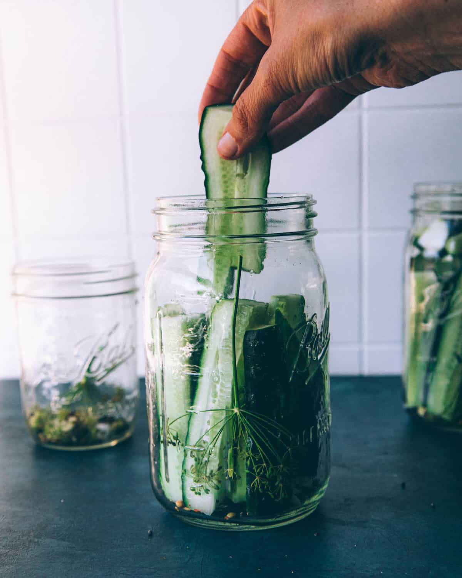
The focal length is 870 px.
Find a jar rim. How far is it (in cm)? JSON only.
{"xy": [231, 203], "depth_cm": 45.4}
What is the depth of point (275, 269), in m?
0.475
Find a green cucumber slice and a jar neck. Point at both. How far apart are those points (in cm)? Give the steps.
Green cucumber slice: at (215, 405), depth ≈ 45.8 cm
Jar neck: at (234, 219), depth ≈ 45.7 cm
Difference across the image ≈ 9.8 cm
Depth difference = 45.8 − 45.7 = 0.1 cm
Total distance = √(difference across the image² + depth difference²) = √(9.8² + 0.1²) = 9.8 cm
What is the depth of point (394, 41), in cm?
44.0
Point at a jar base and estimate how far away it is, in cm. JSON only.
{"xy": [261, 524], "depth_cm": 46.4}
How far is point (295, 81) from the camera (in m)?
0.455
